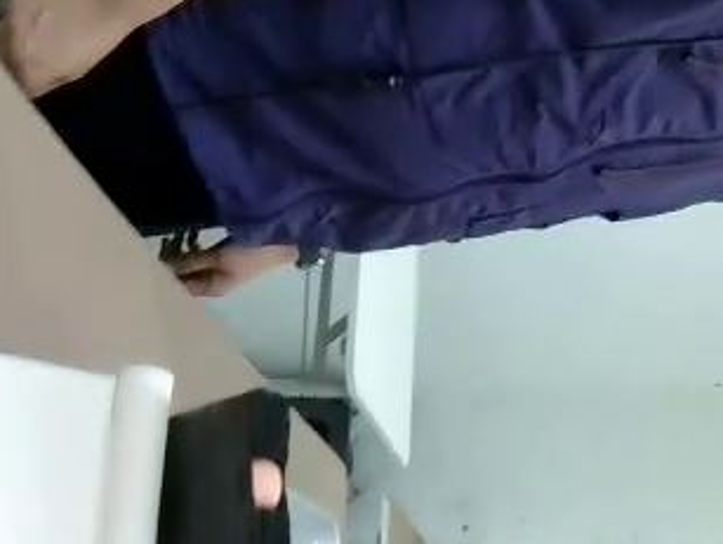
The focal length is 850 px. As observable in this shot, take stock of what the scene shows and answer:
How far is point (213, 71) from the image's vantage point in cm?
65.7

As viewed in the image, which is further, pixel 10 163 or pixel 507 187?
pixel 507 187

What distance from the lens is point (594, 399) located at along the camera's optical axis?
432.5cm

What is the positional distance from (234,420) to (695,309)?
333.3 centimetres

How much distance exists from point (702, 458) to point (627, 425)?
434 millimetres

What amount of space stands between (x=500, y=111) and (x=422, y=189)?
9.1cm

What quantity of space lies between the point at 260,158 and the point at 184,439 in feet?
1.135

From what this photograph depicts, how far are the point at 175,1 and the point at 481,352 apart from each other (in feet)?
12.240

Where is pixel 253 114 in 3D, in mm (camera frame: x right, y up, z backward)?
(-87, 127, -671)

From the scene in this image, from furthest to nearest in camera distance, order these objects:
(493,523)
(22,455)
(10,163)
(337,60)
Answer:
(493,523) → (337,60) → (10,163) → (22,455)

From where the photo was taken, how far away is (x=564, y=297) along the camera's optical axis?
3546 mm

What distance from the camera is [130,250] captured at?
1.828ft

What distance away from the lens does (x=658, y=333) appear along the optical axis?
3630 millimetres

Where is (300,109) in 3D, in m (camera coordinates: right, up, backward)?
(-0.049, 0.129, -0.664)

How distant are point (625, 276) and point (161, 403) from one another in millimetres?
3084

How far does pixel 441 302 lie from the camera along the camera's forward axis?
12.439 ft

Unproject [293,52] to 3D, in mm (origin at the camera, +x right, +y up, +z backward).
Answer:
(-54, 169, -642)

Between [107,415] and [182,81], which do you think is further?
[182,81]

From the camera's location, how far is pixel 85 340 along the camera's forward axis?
1.626 feet

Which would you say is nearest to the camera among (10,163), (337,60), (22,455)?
(22,455)

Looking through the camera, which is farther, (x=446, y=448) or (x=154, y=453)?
(x=446, y=448)

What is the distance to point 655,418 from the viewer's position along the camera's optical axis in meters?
4.181

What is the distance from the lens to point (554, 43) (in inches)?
24.38
